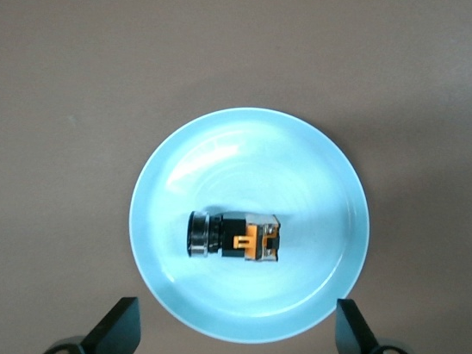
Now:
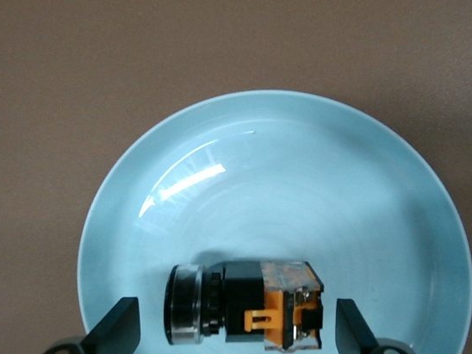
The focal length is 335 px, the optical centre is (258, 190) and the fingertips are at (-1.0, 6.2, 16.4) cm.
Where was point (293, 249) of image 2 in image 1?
[266, 207]
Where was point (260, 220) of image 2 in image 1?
[246, 187]
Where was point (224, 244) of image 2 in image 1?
[222, 201]
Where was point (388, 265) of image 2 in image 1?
[324, 220]
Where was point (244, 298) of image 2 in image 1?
[234, 229]
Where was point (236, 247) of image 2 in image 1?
[230, 204]
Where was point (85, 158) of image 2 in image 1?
[134, 143]
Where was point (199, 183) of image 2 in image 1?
[208, 163]
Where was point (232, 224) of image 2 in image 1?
[228, 189]
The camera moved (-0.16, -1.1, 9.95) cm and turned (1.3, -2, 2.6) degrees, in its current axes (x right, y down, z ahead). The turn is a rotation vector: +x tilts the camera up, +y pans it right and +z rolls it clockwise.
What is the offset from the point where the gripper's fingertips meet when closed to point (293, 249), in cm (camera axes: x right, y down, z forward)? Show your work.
In image 1: (266, 207)
Lens distortion: small
With the camera's turn undone = (266, 207) rotated by (-1.3, 2, -2.6) degrees = (279, 214)
Disparity in y = 214 − 249 = -35 px
Pixels from centre = 214 − 190 = 24 px
Depth = (focal length × move down − pixels from centre × move ahead) ÷ disparity = (335 × (-1.1) − 24 × 9.95) ÷ (-35) = (-368.5 − 238.8) ÷ (-35) = -607.3 ÷ (-35) = 17.4 cm
Right of the camera = (x − centre x) × depth ÷ focal length = (293 − 258) × 17.4 ÷ 335 = 1.8 cm
Down from the camera = (y − centre y) × depth ÷ focal length = (249 − 190) × 17.4 ÷ 335 = 3.1 cm
Offset = (right, down, depth) − fingertips = (1.8, 3.1, 17.4) − (-1.0, 6.2, 16.4) = (2.8, -3.1, 1.0) cm
Is that point where the fingertips would close? no
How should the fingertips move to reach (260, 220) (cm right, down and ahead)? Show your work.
In image 1: (246, 187)
Lens distortion: small
With the camera's turn undone = (246, 187) rotated by (-1.3, 2, -2.6) degrees = (258, 195)
Disparity in y = 195 − 220 = -25 px
Pixels from centre = 195 − 190 = 5 px
Depth = (focal length × move down − pixels from centre × move ahead) ÷ disparity = (335 × (-1.1) − 5 × 9.95) ÷ (-25) = (-368.5 − 49.75) ÷ (-25) = -418.25 ÷ (-25) = 16.7 cm
Right of the camera = (x − centre x) × depth ÷ focal length = (260 − 258) × 16.7 ÷ 335 = 0.1 cm
Down from the camera = (y − centre y) × depth ÷ focal length = (220 − 190) × 16.7 ÷ 335 = 1.5 cm
Offset = (right, down, depth) − fingertips = (0.1, 1.5, 16.7) − (-1.0, 6.2, 16.4) = (1.1, -4.7, 0.3) cm
Is that point where the fingertips would close? no
